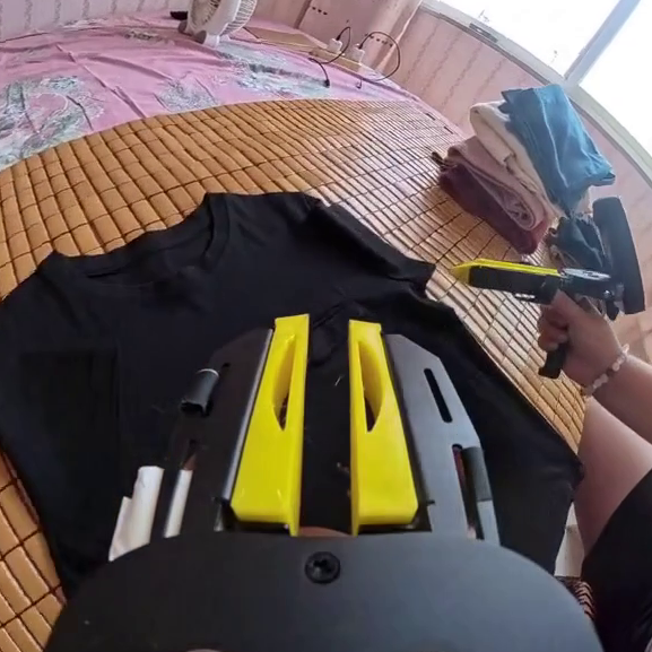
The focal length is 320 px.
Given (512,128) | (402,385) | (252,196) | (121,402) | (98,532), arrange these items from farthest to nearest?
(512,128), (252,196), (121,402), (98,532), (402,385)

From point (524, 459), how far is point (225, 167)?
1.707 ft

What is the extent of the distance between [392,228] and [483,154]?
0.953 feet

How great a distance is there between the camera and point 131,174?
32.6 centimetres

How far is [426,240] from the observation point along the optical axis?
0.458 m

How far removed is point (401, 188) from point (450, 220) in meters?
0.104

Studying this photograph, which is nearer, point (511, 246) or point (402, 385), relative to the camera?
point (402, 385)

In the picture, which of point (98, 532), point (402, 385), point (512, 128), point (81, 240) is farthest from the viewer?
point (512, 128)

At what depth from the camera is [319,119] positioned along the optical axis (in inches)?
22.27

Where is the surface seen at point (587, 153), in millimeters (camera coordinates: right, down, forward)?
(552, -364, 474)

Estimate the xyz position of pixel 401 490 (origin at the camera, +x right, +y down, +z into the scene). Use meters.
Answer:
(0.017, 0.037, 0.064)

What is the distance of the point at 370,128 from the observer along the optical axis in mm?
622

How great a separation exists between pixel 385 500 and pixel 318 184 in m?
0.443

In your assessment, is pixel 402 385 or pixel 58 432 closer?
pixel 402 385

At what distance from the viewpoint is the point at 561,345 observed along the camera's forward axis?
0.953 ft

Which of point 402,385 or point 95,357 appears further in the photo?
point 95,357

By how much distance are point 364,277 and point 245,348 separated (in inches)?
10.66

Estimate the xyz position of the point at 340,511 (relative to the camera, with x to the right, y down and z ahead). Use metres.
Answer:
(0.010, 0.142, 0.221)

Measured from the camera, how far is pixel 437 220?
1.651ft

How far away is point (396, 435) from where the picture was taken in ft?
0.252

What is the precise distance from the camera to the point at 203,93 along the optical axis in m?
0.490

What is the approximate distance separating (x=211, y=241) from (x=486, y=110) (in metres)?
0.563

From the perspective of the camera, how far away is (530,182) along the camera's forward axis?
1.587ft
